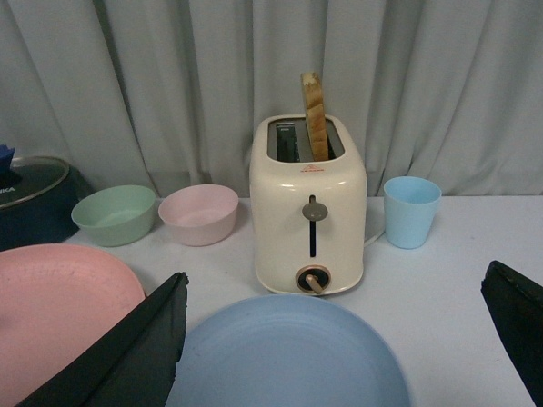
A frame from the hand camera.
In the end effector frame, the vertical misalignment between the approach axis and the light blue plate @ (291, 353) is 0.251m down.
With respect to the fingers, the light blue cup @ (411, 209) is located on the right.
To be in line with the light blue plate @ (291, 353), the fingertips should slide 0.008m to the left.
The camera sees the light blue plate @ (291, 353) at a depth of 0.362m.
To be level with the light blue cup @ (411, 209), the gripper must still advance 0.318m.
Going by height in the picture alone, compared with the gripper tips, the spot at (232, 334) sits lower.
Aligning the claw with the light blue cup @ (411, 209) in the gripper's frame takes 0.145m to the right and 0.182m down.
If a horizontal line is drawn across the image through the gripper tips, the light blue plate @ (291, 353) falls below it.
